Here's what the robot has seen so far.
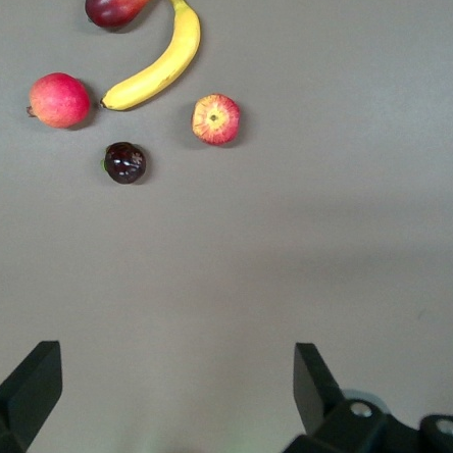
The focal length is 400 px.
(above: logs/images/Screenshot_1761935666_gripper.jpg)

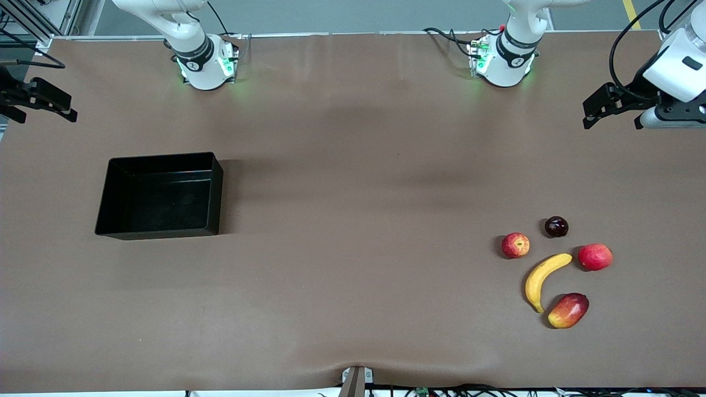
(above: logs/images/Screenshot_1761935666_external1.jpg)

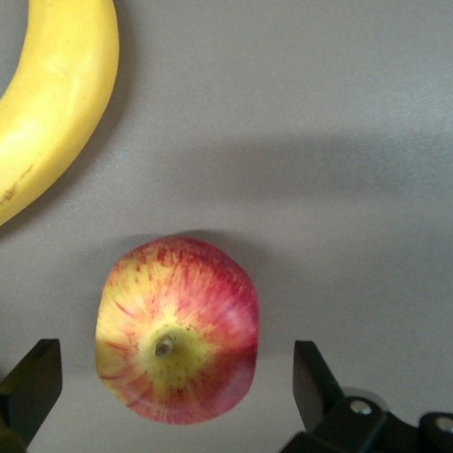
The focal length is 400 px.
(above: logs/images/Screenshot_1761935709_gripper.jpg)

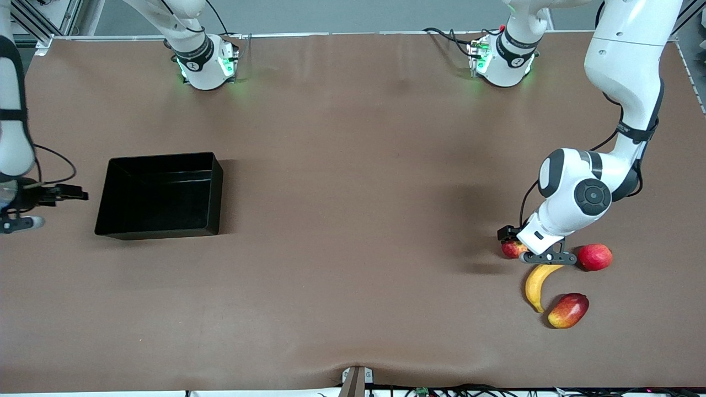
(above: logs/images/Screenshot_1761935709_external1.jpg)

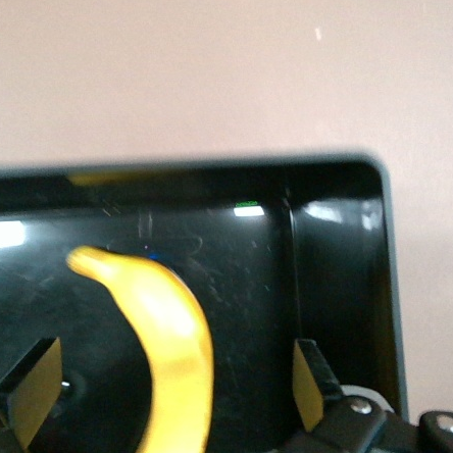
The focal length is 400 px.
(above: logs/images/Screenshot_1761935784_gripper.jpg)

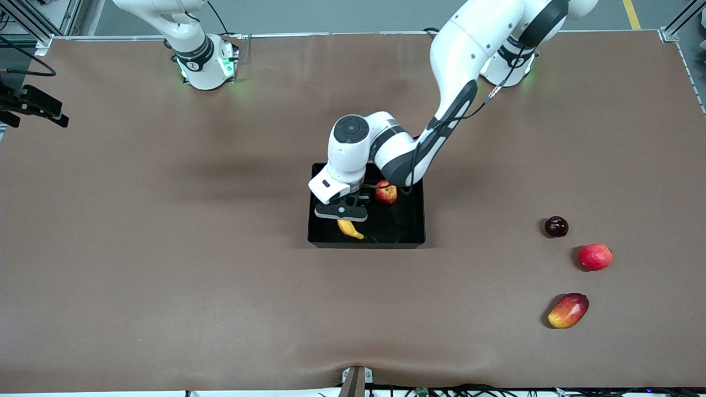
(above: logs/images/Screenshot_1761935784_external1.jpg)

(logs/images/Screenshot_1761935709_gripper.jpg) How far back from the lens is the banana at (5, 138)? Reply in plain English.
The banana at (5, 138) sits about 159 mm away.

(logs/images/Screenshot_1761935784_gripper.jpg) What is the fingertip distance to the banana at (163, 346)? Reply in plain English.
roughly 29 mm

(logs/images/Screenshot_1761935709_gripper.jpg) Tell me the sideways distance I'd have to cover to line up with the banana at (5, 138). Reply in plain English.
Roughly 69 mm to the left.

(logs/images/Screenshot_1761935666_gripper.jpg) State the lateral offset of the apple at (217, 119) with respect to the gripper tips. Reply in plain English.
Best guess: 31 mm to the right.

